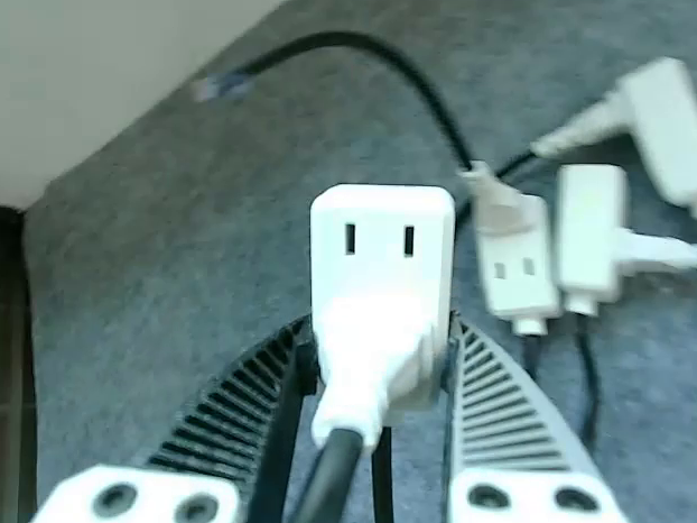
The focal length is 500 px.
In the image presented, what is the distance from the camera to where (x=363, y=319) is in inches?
4.59

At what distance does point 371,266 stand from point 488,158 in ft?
0.476

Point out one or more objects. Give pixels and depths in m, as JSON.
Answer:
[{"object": "white socket", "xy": [381, 251], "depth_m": 0.118}]

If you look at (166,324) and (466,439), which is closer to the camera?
(466,439)

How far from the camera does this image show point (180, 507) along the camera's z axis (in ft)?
0.233

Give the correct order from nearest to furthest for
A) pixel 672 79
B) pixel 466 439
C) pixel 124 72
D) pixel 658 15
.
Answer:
pixel 466 439 < pixel 672 79 < pixel 658 15 < pixel 124 72

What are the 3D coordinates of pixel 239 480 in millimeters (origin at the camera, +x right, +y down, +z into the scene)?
(-17, 34, 80)

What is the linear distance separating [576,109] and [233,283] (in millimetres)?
214

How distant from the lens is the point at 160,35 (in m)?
0.343

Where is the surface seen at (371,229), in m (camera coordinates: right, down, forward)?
(0.005, -0.007, 0.117)

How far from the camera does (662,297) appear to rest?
0.650ft

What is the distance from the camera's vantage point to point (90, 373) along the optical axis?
38.6 centimetres

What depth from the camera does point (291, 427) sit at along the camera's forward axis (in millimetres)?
104

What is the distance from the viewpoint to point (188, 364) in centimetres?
33.2

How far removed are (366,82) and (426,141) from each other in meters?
0.055

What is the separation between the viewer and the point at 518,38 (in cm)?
24.1

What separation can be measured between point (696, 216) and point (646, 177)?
0.027 meters
